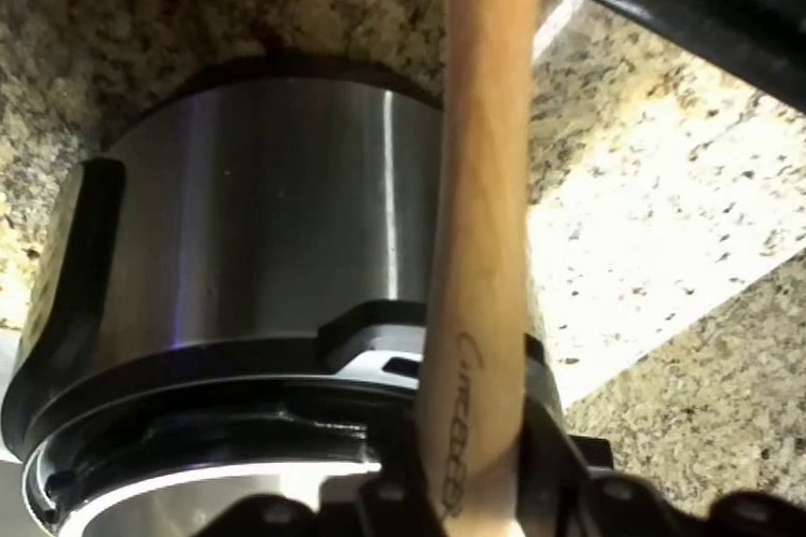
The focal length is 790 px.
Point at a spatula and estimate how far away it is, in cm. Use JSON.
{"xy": [483, 276], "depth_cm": 15.7}
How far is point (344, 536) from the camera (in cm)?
12.4
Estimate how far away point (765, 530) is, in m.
0.116
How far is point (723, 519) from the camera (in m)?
0.122
